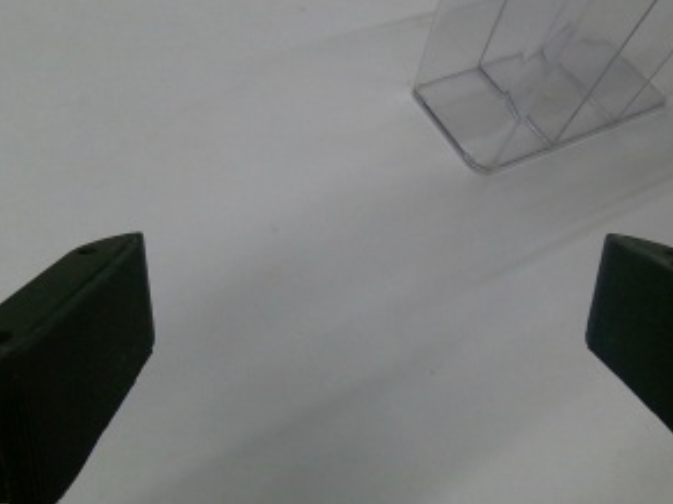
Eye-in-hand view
### From where this photo was taken, how far away is pixel (630,405) (millimetres)? A rough figure will do. Spell it out.
one hundred seventy-five millimetres

### Tell me if pixel (33,334) is farther away than pixel (278,426). (Y/N)
N

### Quick one: pixel (15,283) or pixel (63,345), which is farther out from the camera?
pixel (15,283)

### What is the distance between the camera and pixel (209,190) (millimetres)? A rough figure will do. Spell it out.
two hundred one millimetres

